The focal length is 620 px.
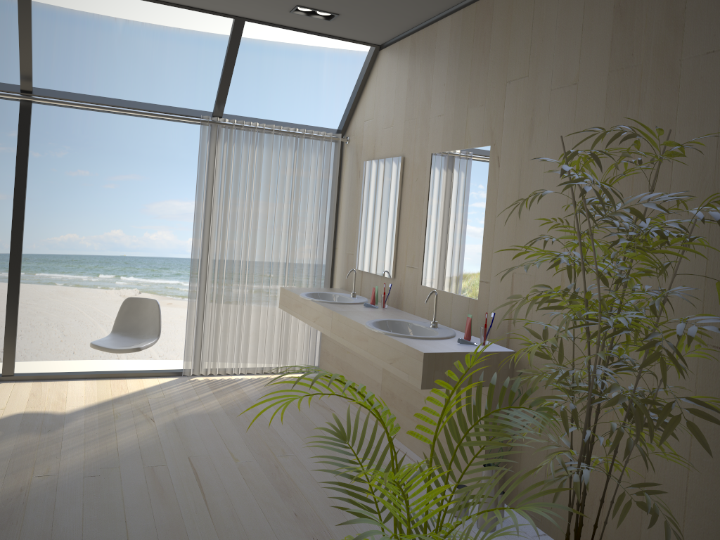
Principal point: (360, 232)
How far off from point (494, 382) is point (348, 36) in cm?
351

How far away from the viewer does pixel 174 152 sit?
14694mm

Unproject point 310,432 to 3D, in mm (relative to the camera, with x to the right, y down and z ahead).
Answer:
(-317, 1275, 3980)

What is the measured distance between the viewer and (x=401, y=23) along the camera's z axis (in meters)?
4.31

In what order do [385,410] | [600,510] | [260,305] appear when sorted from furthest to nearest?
1. [260,305]
2. [600,510]
3. [385,410]

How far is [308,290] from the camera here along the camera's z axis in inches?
200

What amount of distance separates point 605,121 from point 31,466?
3.23m

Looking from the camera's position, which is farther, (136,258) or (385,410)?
(136,258)

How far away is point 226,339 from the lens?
506 centimetres

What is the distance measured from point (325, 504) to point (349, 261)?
8.04 feet

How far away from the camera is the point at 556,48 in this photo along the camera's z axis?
302 centimetres

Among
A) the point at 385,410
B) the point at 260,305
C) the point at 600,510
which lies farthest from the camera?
the point at 260,305

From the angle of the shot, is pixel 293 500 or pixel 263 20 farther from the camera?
pixel 263 20

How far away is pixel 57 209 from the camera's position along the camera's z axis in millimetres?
13875

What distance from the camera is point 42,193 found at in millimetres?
13717

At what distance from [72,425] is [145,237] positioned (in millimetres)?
11373

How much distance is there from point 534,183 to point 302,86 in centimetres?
1280

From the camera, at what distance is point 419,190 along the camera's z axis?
418 cm

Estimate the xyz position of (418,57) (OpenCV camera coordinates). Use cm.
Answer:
(41, -121, 431)

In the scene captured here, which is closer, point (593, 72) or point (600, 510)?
point (600, 510)

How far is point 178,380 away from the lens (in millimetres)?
4934

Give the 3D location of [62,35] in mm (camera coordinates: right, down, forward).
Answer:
(-6571, -4351, 13736)

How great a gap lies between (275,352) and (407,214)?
5.93 ft
